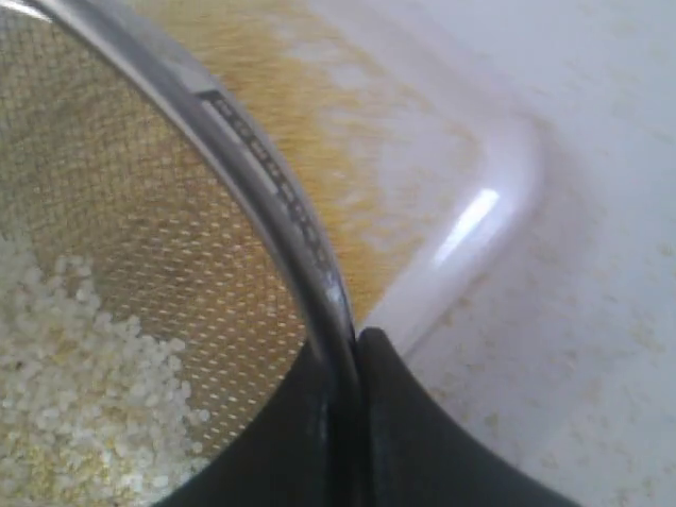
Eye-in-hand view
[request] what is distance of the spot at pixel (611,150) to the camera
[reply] Somewhere near 6.9 inches.
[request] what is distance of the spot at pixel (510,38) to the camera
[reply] Somewhere near 6.6 inches.
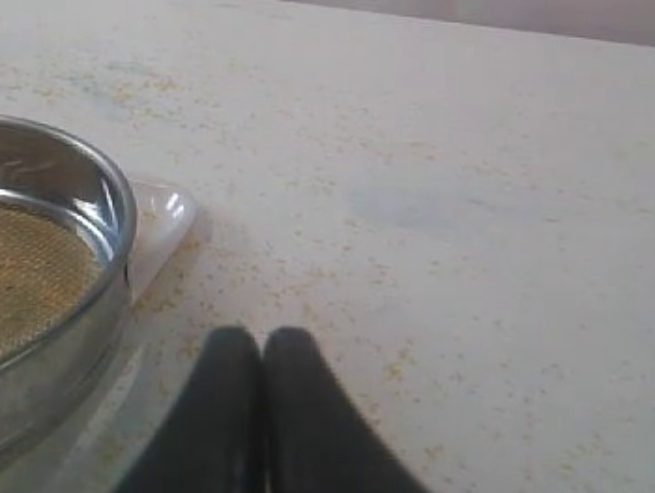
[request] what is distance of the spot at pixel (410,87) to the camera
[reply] Somewhere near 24.2 inches.
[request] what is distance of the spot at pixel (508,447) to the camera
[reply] Somewhere near 14.4 inches.
